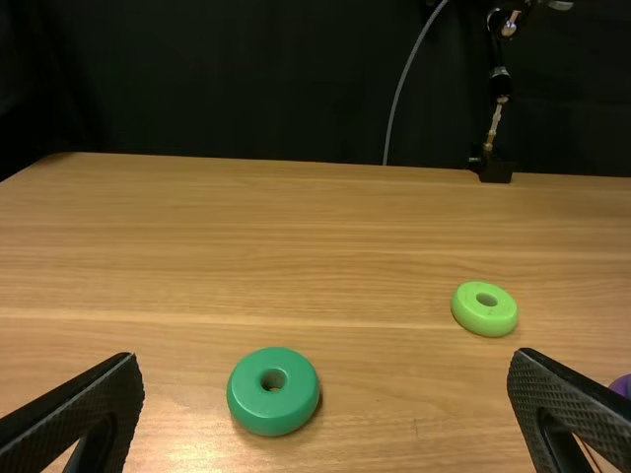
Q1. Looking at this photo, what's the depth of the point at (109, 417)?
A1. 69 mm

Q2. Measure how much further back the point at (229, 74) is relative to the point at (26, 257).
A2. 278 mm

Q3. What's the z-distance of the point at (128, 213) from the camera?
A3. 445 mm

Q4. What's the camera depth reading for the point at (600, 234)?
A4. 462 mm

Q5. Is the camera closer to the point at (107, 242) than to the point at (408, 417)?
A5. no

